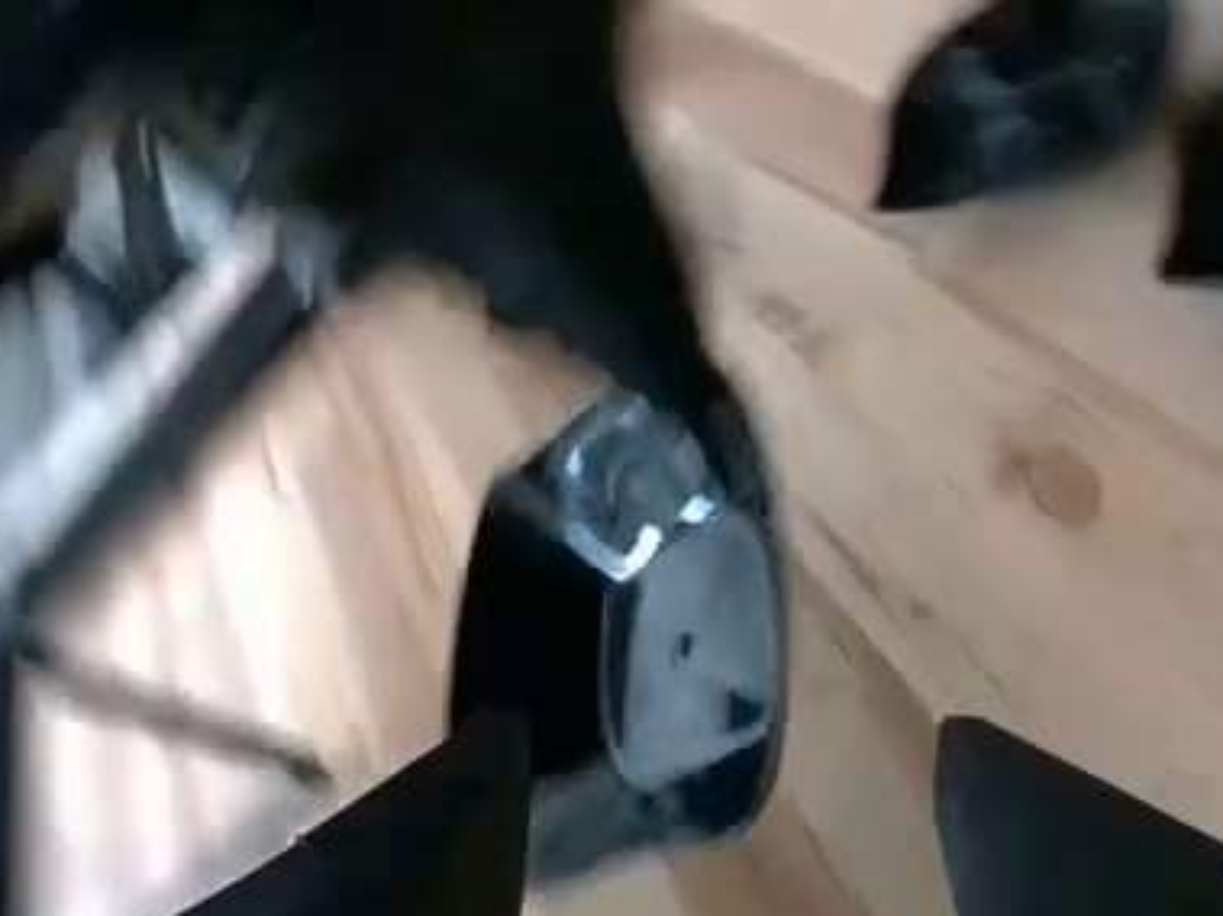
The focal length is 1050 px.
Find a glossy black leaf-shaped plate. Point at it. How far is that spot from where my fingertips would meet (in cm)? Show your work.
Where the fingertips would meet: at (753, 773), depth ≈ 11.0 cm
Glossy black leaf-shaped plate: at (1030, 91), depth ≈ 32.6 cm
Ahead = object depth − fingertip depth = 32.6 − 11.0 = 21.6 cm
Right of the fingertips ≈ 10.7 cm
Down from the fingertips ≈ -17.5 cm
Total distance = √(ahead² + right² + down²) = √(21.6² + 10.7² + (-17.5)²) = 29.8 cm
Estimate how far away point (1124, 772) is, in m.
0.238
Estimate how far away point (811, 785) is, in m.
0.285
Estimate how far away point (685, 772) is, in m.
0.153
